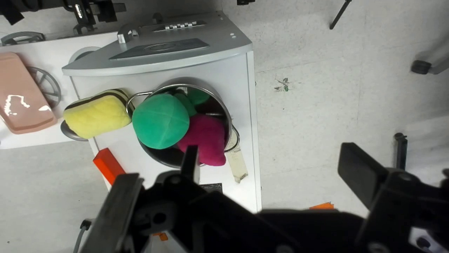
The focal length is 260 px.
**Splitting the photo down the middle, which half would be wrong to throw away if the yellow plush is needed, left or right?**
Left

**Suppose a half-photo thumbnail must include the yellow plush. Which half, left or right, should it show?**
Left

